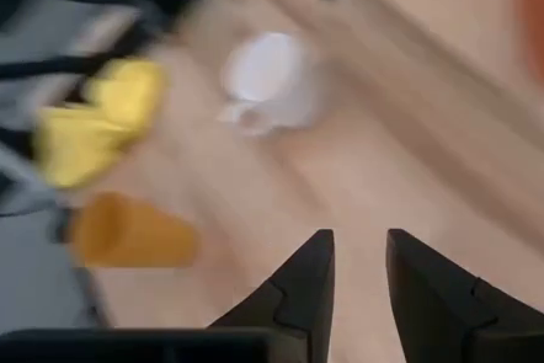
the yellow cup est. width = 7.7 cm.
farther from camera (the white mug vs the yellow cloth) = The yellow cloth.
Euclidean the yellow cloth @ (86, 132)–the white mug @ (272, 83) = 36.9 cm.
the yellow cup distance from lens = 41.6 cm.
